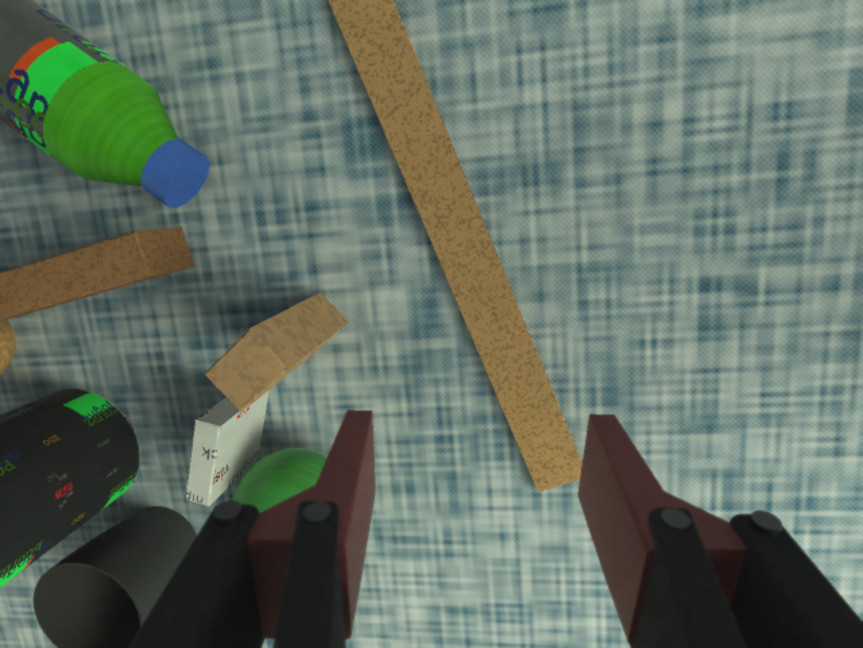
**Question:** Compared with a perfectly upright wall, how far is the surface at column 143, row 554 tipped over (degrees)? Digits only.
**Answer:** 6

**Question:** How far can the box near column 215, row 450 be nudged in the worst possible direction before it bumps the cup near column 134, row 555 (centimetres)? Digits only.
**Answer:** 5

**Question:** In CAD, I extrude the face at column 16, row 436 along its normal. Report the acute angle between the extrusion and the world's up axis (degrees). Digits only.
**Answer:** 90

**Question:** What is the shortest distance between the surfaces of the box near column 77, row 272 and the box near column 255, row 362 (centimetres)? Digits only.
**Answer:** 6

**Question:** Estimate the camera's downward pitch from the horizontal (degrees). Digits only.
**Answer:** 75

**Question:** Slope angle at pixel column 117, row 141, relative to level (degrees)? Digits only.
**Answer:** 30

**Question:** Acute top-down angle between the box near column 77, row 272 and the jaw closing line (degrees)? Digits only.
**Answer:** 16

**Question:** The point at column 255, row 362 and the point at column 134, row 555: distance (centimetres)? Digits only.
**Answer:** 16

